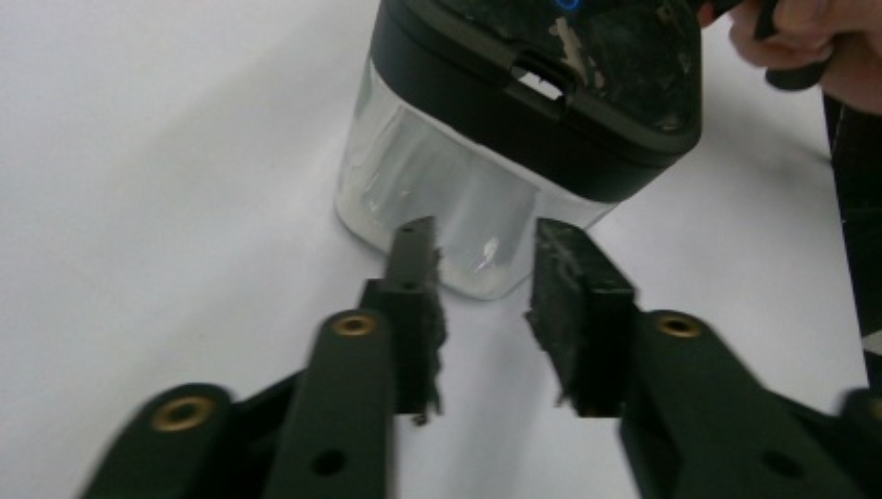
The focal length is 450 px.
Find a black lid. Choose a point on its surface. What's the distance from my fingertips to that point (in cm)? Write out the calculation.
Where the fingertips would meet: at (481, 257), depth ≈ 11.2 cm
Black lid: at (598, 138), depth ≈ 8.6 cm
Forward = object depth - fingertip depth = 8.6 - 11.2 = -2.6 cm
Right of the fingertips ≈ 2.0 cm
Down from the fingertips ≈ -2.3 cm
Total distance = √(forward² + right² + down²) = √((-2.6)² + 2.0² + (-2.3)²) = 4.0 cm
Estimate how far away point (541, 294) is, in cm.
10.2
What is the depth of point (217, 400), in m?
0.060
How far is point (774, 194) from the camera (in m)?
0.256
